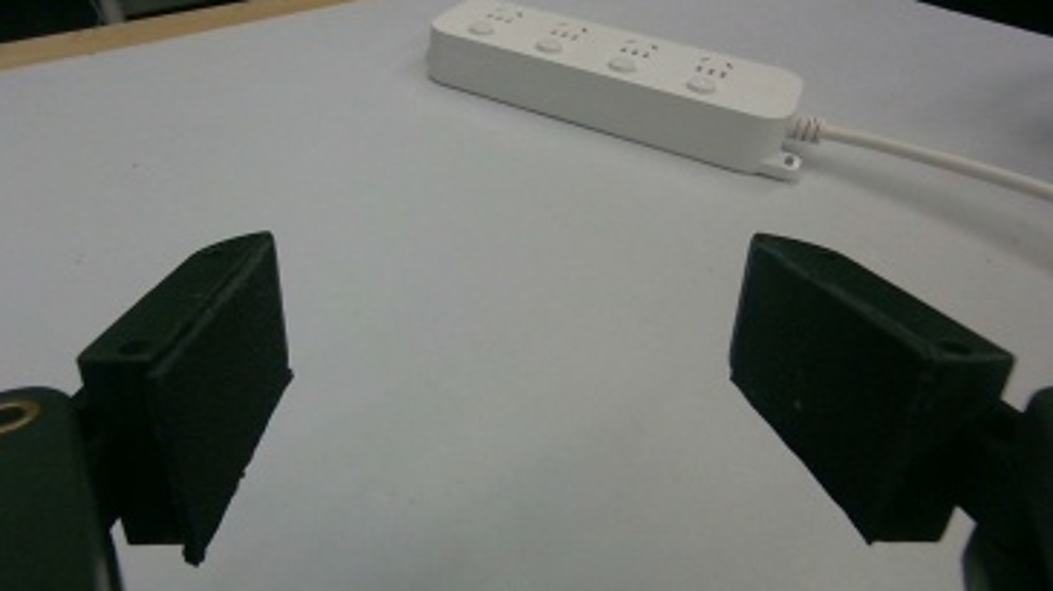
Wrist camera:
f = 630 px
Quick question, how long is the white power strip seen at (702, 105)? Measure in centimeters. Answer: 19.3
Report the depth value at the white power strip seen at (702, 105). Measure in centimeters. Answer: 30.6
